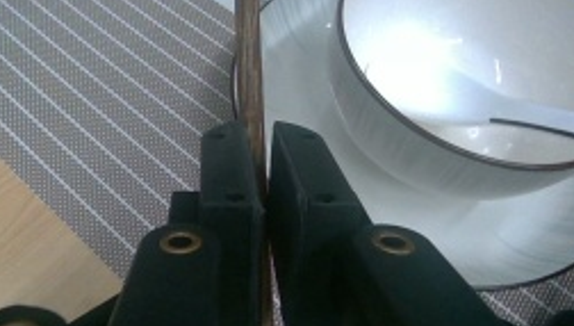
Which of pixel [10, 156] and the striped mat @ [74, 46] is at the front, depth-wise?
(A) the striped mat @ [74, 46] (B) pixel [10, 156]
B
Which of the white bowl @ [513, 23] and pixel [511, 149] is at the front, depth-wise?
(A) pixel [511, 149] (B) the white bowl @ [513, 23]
A
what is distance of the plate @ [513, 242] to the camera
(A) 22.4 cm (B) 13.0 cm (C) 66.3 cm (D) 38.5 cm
A
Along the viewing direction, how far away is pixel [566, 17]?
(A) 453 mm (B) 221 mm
B
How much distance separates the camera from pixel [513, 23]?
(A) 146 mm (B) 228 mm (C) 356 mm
B
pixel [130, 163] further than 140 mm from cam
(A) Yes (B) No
A
